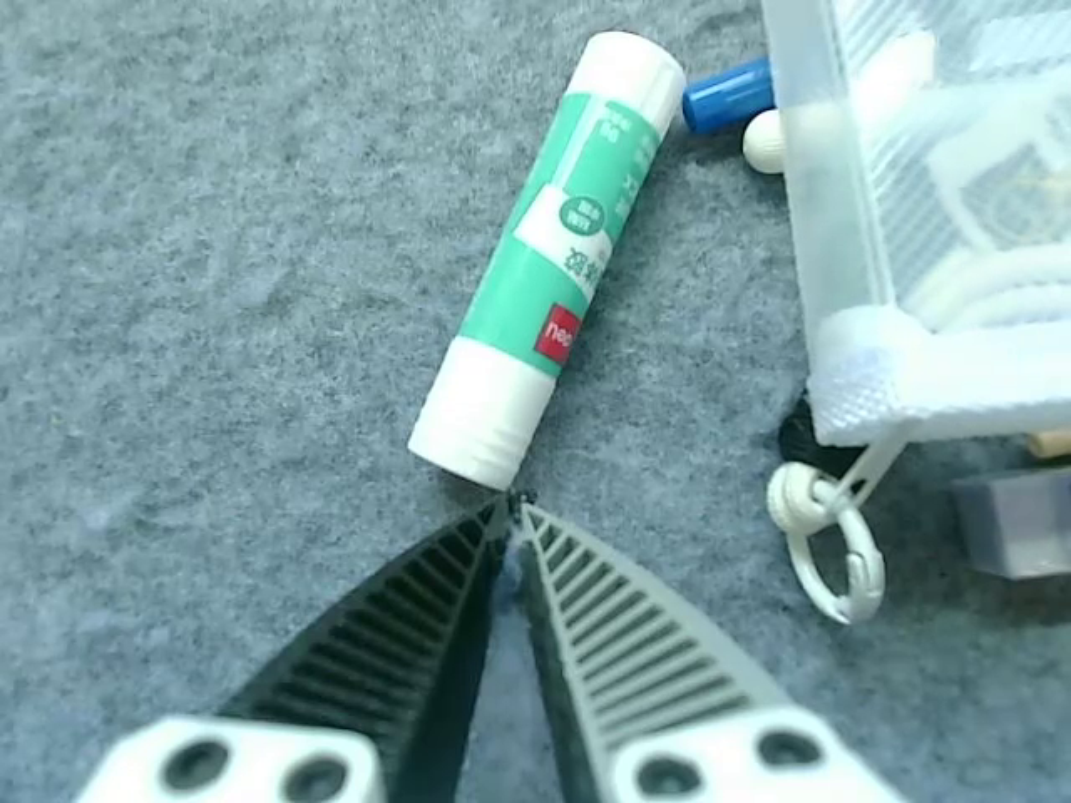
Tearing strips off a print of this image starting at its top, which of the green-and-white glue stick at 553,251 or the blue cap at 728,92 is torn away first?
the blue cap
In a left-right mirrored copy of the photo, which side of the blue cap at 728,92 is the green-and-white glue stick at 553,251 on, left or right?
right
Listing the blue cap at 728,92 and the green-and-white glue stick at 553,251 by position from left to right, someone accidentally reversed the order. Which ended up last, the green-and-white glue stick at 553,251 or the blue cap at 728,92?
the green-and-white glue stick
